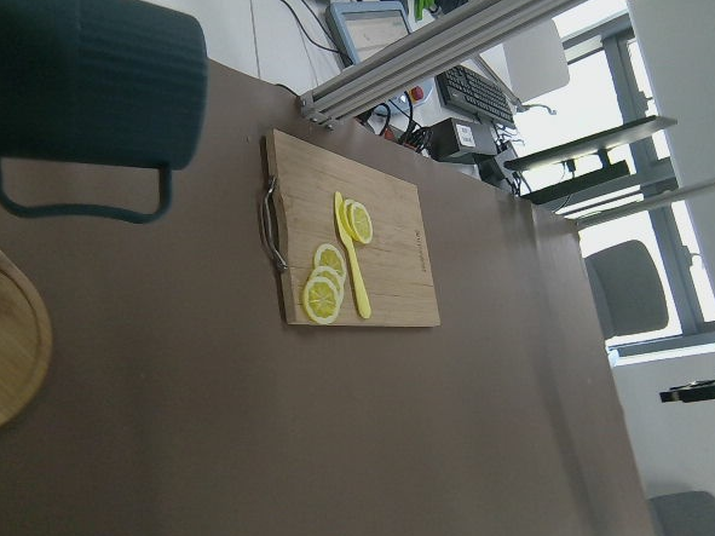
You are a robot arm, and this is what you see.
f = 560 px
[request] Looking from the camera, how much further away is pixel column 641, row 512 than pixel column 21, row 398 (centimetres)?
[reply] 95.9
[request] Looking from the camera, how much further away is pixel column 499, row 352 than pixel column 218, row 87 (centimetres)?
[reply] 35.9
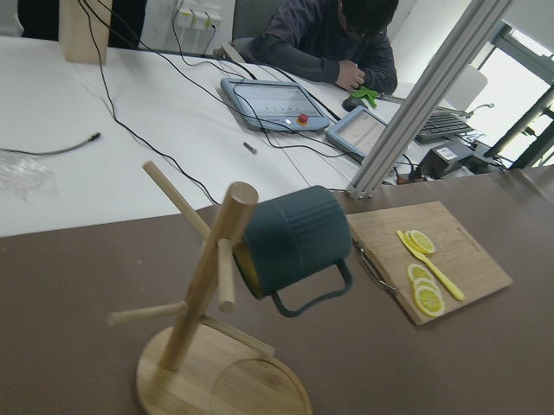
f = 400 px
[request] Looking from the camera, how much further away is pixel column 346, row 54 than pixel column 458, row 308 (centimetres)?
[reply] 88.9
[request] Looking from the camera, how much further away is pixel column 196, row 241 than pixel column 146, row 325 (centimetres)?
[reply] 12.4
